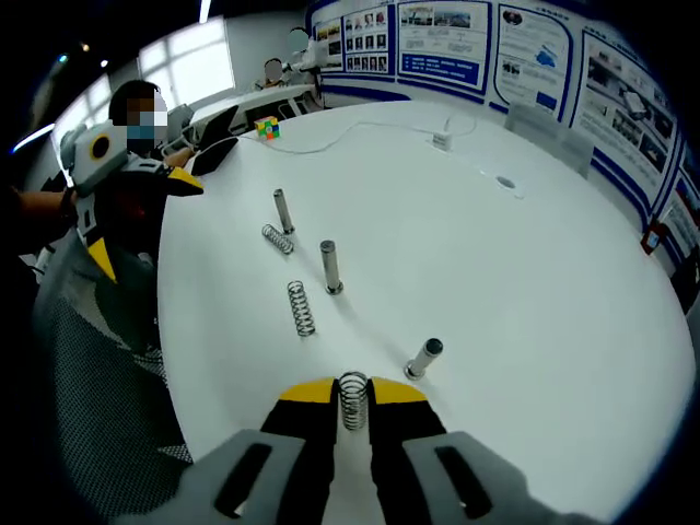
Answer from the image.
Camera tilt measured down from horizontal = 50 degrees
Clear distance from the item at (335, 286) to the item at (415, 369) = 88 millimetres
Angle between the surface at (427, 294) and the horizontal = 0 degrees
